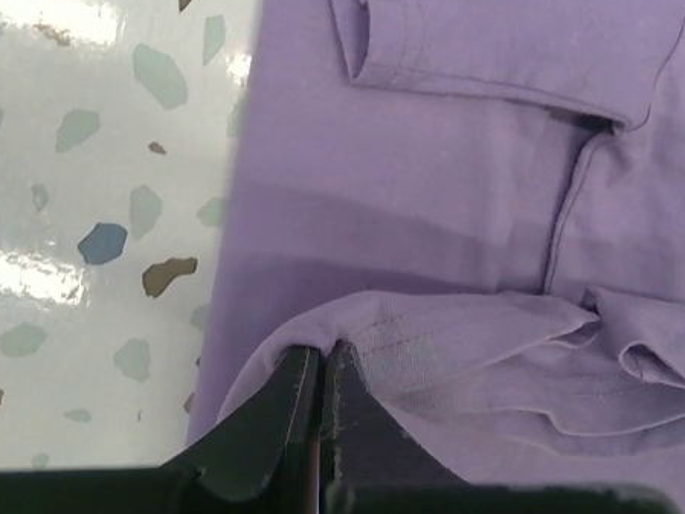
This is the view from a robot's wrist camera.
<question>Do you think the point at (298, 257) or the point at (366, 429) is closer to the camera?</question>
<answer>The point at (366, 429)</answer>
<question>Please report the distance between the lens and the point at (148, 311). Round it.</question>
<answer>20 cm</answer>
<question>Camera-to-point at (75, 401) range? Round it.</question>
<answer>20 cm</answer>
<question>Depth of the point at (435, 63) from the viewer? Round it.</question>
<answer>19 cm</answer>
